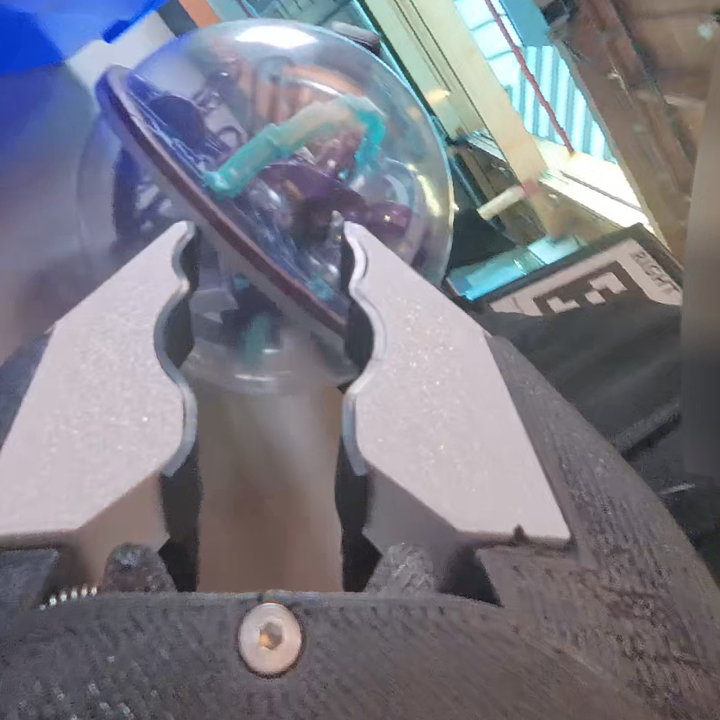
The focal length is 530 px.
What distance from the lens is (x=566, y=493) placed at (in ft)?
0.251

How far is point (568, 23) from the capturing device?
439.6cm

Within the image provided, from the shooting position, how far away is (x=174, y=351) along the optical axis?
0.101 m

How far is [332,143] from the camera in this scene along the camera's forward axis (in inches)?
6.53

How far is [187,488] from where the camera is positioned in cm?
7.7

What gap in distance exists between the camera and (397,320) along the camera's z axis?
3.95 inches

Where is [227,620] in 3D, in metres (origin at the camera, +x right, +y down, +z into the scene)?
(-0.013, 0.025, 0.055)

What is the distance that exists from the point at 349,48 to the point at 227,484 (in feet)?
0.617

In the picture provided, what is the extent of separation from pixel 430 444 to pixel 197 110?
0.428ft

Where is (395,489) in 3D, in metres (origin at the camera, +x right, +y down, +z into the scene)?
(0.004, 0.016, 0.073)

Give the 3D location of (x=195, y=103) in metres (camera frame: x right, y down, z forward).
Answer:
(-0.053, -0.082, 0.152)

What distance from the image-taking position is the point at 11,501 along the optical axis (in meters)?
0.064

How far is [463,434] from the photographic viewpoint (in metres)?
0.082

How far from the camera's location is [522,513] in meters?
0.073
